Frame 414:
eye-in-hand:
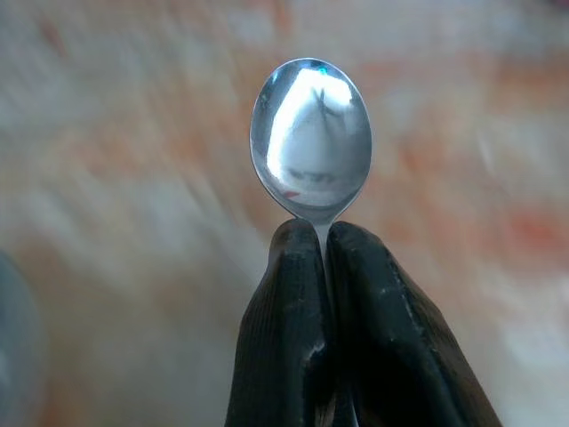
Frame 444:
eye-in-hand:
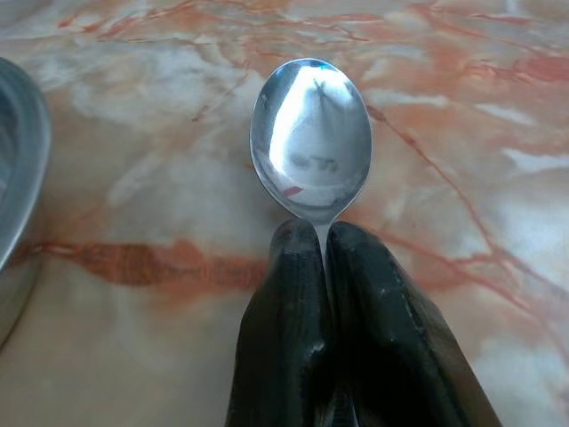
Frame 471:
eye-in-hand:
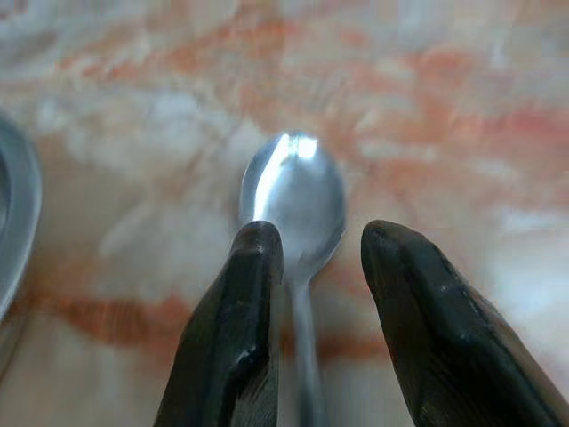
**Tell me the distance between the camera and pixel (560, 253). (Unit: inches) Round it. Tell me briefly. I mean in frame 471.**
5 inches.

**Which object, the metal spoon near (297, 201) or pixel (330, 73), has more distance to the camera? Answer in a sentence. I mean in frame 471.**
Pixel (330, 73) sits farther back.

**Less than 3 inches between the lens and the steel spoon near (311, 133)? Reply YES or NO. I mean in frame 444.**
NO.

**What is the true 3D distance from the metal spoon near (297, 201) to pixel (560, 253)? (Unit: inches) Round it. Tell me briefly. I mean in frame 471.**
4 inches or so.

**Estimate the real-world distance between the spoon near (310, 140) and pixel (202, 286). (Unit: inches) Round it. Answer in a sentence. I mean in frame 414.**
My estimate is 3 inches.

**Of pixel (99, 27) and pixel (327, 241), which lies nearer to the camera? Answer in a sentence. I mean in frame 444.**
I'd say pixel (327, 241).

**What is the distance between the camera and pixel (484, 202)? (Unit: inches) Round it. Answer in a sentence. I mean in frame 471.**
It's about 5 inches away.

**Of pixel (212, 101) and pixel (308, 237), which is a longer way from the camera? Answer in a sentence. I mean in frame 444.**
It's pixel (212, 101).

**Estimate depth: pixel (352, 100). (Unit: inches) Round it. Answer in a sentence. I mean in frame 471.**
It's 7 inches away.

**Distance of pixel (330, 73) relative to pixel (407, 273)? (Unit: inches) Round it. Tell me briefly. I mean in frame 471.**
Roughly 6 inches.

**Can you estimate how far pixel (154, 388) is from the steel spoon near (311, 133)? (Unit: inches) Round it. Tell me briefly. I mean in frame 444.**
approx 4 inches

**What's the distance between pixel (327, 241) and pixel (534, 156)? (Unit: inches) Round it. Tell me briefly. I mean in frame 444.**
About 3 inches apart.

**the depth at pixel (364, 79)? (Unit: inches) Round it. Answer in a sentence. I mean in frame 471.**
It's roughly 7 inches from the lens.

